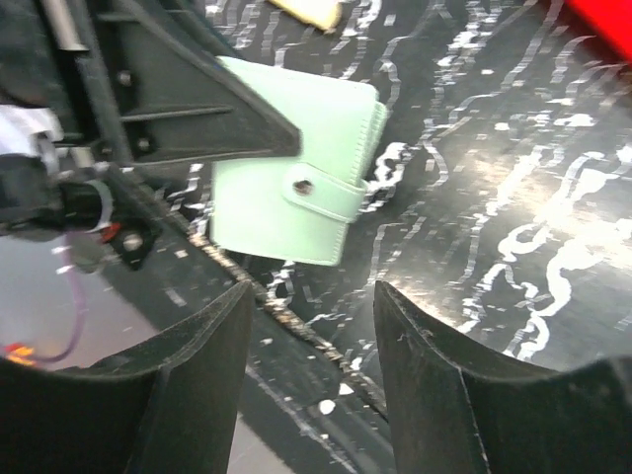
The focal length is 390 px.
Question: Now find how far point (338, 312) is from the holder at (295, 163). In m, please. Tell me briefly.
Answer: ~0.222 m

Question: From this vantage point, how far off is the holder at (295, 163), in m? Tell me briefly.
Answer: I'd estimate 0.194 m.

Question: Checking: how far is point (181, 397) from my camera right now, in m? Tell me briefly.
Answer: Looks like 0.071 m.

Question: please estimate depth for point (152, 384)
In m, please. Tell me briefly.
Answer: Roughly 0.059 m.

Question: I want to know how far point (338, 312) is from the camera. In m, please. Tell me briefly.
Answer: Estimated at 0.385 m.

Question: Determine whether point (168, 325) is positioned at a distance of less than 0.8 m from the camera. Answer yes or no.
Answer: Yes

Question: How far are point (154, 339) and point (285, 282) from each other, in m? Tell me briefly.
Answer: Roughly 0.316 m.

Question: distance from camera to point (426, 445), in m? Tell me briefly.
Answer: 0.080 m.

